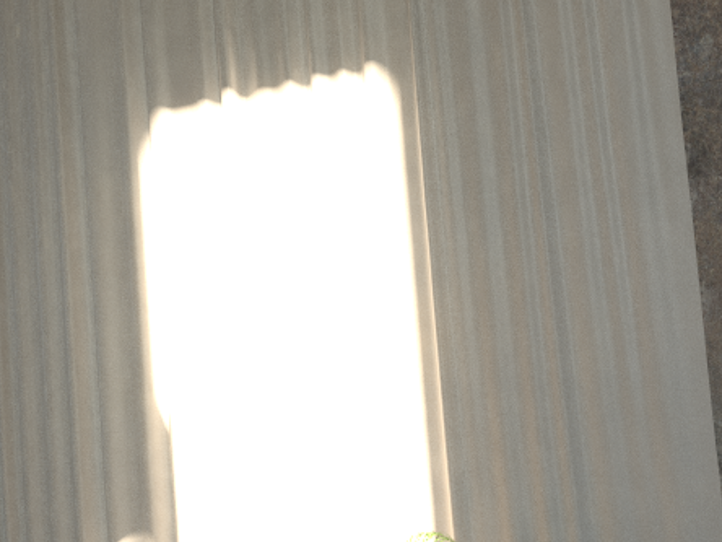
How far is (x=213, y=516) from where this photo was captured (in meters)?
9.35

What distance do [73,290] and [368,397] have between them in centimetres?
238

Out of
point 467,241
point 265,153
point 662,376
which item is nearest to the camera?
point 662,376

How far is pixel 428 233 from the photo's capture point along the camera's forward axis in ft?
29.2

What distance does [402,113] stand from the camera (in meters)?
9.22

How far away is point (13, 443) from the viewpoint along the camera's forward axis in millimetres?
10104

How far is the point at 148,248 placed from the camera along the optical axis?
32.4 feet

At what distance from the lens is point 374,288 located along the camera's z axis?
912 centimetres

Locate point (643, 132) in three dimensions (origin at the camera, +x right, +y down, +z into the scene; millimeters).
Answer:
(1662, -806, 8505)

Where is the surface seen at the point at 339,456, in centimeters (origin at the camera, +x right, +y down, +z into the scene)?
(-14, 119, 909)

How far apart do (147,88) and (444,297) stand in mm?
2654

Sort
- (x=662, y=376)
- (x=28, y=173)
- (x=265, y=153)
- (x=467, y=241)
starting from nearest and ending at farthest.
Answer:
(x=662, y=376)
(x=467, y=241)
(x=265, y=153)
(x=28, y=173)

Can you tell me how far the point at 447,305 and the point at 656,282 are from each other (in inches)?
51.6

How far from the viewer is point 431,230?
8.90 metres

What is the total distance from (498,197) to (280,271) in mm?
1541

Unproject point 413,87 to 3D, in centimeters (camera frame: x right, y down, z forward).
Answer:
(34, -115, 920)

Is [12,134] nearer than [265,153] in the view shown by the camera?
No

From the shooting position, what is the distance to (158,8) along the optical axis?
1004 centimetres

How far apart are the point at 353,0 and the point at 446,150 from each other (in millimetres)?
1237

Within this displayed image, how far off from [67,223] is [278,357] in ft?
6.29

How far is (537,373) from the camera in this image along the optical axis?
8.52 meters

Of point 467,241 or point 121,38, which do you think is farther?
point 121,38

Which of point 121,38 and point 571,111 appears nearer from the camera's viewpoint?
point 571,111
